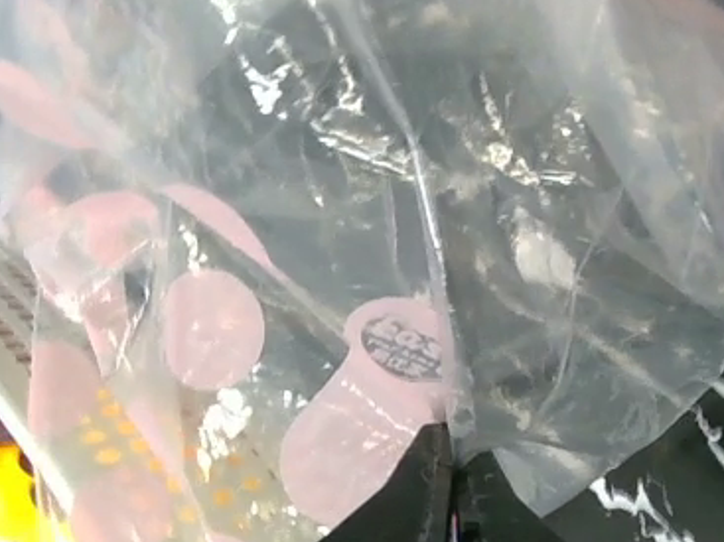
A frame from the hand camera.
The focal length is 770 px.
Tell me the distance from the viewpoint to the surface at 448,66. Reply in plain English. The distance between the lens and the surface at 448,66 is 17.1 cm.
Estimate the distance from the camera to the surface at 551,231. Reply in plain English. The estimated depth of the surface at 551,231 from the camera is 16.4 cm.
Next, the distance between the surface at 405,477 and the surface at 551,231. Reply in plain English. Between the surface at 405,477 and the surface at 551,231, the distance is 7.4 cm.
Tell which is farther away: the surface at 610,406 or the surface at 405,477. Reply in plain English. Of the two, the surface at 610,406 and the surface at 405,477, the farther is the surface at 610,406.
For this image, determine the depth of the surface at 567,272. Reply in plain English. The range from the camera to the surface at 567,272 is 16.3 cm.
